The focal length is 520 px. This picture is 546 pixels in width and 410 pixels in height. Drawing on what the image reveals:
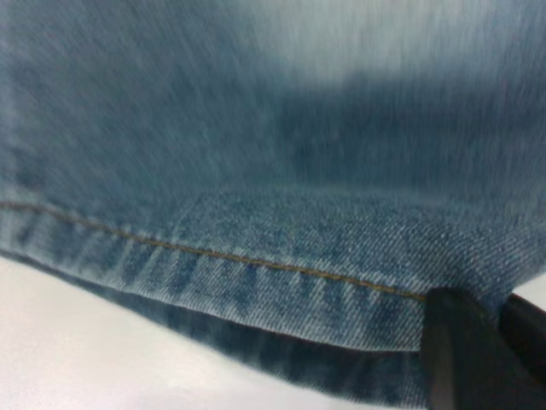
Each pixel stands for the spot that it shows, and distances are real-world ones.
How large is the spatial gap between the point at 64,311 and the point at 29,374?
3.4 cm

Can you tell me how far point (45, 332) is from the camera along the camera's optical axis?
21.5 cm

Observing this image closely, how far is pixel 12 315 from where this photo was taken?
0.214 m

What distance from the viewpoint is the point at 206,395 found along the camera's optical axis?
0.213m

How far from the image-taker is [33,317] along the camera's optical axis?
214 mm

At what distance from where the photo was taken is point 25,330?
0.706ft

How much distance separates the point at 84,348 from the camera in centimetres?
21.5

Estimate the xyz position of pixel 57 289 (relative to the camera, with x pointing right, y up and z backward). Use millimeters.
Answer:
(-88, -32, -210)

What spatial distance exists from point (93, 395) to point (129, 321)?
3.8 cm

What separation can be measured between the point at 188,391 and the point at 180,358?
1.5 centimetres

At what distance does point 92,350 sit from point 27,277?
0.039 m

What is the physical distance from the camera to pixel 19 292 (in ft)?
0.699

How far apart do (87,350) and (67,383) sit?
0.018 meters

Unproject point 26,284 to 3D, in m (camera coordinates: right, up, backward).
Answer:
(-0.101, -0.029, -0.211)

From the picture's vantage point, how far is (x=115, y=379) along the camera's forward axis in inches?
8.51

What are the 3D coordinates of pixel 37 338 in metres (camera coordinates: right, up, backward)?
(-0.098, -0.052, -0.216)

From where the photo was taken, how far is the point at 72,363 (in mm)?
217
